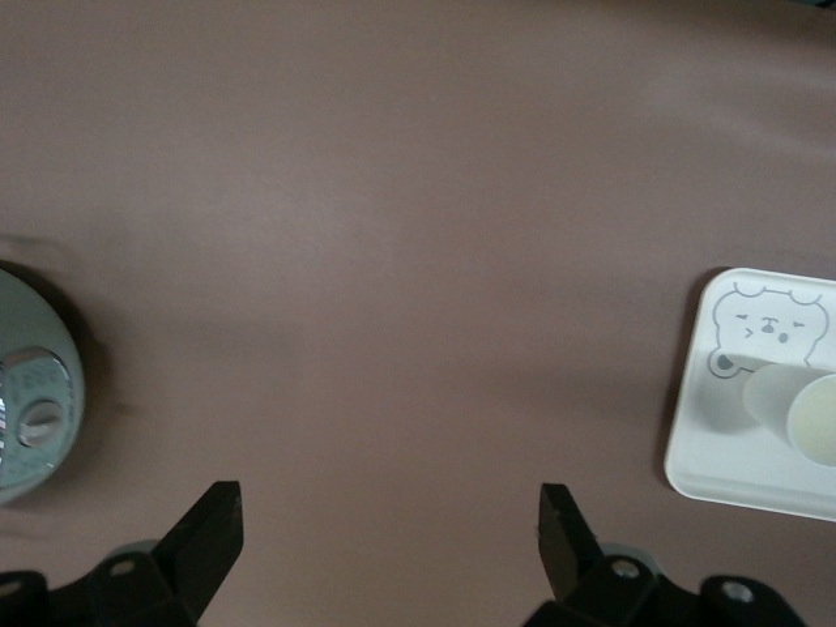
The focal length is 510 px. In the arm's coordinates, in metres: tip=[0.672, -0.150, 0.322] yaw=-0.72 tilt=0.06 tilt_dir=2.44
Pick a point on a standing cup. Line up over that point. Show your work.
Standing cup: pixel (798, 404)
Spot straight below the gripper: (433, 353)
Error right in the picture ≈ 0.286 m
Error up in the picture ≈ -0.031 m
Picture right, in the arm's axes = (cos(yaw), sin(yaw)) = (cos(-0.72), sin(-0.72)) = (0.752, -0.659)
Picture up, in the arm's axes = (-sin(yaw), cos(yaw)) = (0.659, 0.752)
Move = error right * picture right + error up * picture up = 0.286 * (0.752, -0.659) + (-0.031) * (0.659, 0.752) = (0.195, -0.212) m
New position = tip + move = (0.672, -0.150) + (0.195, -0.212) = (0.867, -0.362) m
Length of the move = sqrt(0.195^2 + (-0.212)^2) = 0.288 m
Lined up before the move (within 0.02 m)? 0.288 >= 0.02, so no
